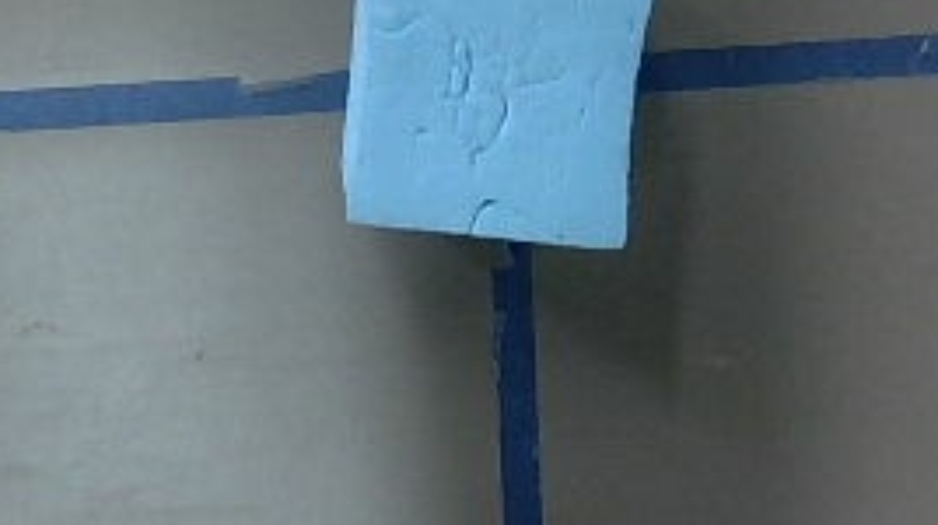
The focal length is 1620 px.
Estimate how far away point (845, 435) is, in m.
0.408
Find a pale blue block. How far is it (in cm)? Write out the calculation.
Location: (498, 50)
Edge pixels: (352, 75), (631, 102)
Span in pixels = sqrt((631 - 352)^2 + (102 - 75)^2) = 280 px
True span ≈ 5.7 cm
Depth = focal length * true span / span in pixels = 1620 * 5.7 / 280 = 33.0 cm
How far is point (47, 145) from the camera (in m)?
0.395
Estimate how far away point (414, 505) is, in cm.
41.2
